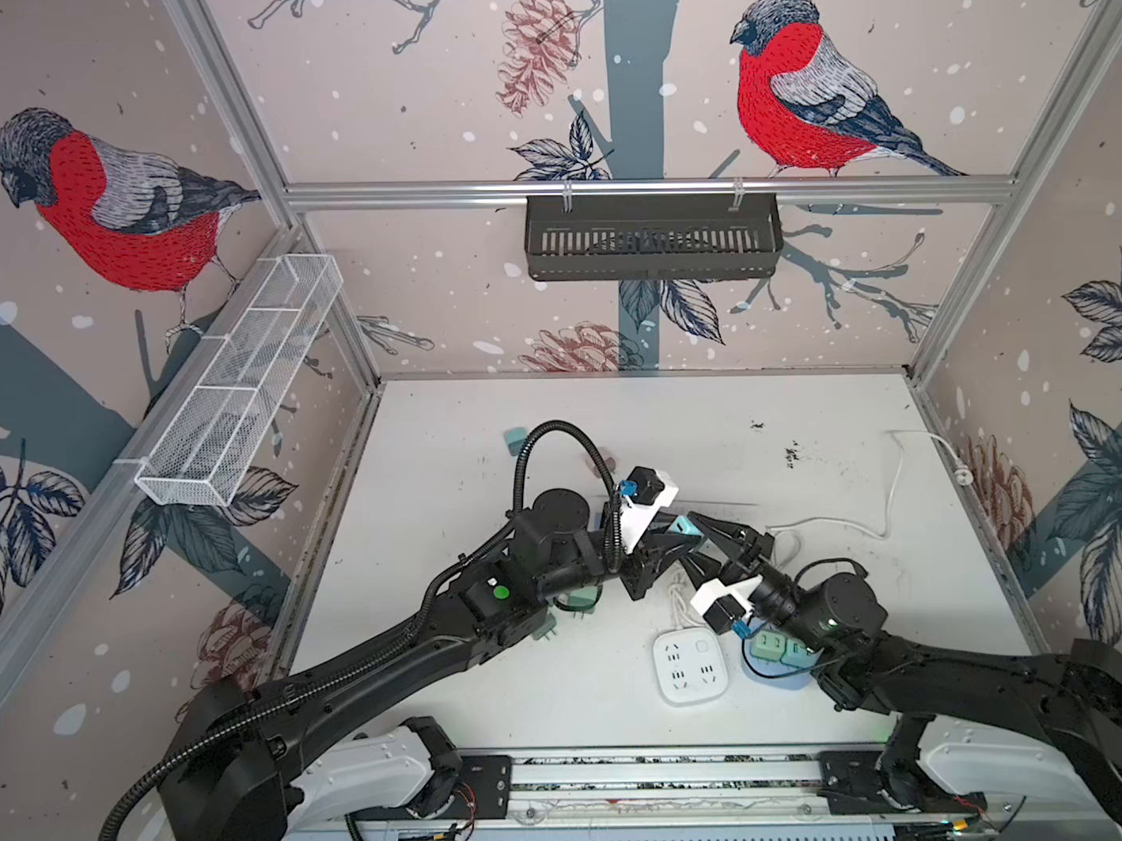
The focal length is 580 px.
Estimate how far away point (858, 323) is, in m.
1.187
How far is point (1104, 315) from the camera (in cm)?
76.7
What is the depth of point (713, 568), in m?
0.719
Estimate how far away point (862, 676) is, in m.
0.607
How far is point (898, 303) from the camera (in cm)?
115.1
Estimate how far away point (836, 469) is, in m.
1.075
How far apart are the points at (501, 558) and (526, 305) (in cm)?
67.0
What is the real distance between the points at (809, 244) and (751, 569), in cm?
66.4
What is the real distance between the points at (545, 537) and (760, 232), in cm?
67.1
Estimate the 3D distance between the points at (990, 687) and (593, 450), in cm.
41.3
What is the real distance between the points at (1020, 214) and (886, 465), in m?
0.474
